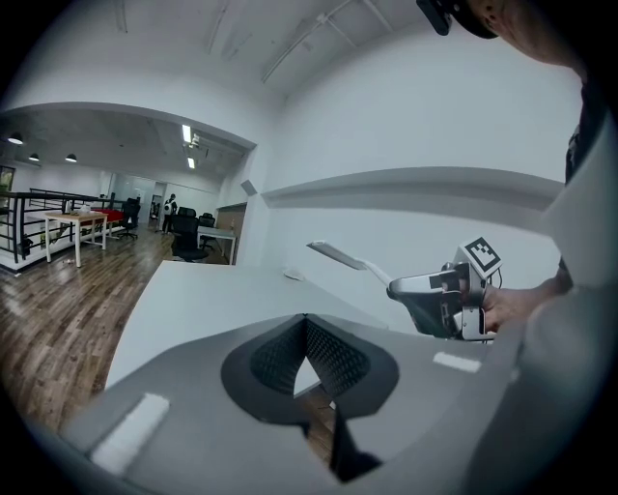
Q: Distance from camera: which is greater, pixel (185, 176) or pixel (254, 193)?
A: Pixel (185, 176).
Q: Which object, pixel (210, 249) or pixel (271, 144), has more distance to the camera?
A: Pixel (210, 249).
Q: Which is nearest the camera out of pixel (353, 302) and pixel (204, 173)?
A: Pixel (353, 302).
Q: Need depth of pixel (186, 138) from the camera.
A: Approximately 7.9 feet.
